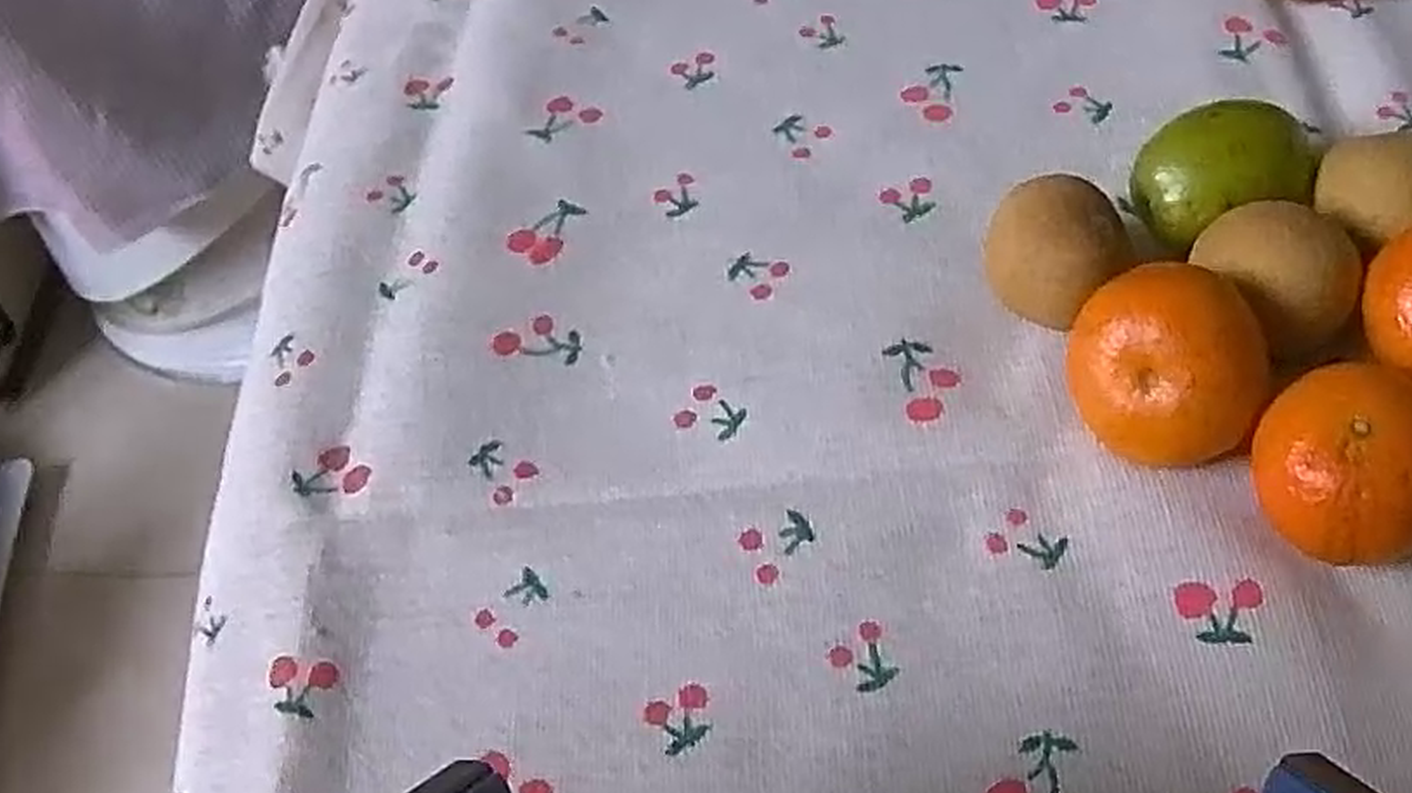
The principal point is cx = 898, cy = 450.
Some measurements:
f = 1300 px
<question>The camera defines the axes x forward, y left, z up. What's the position of the tangerine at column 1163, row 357 relative to it in mm?</question>
<answer>(195, -42, 16)</answer>
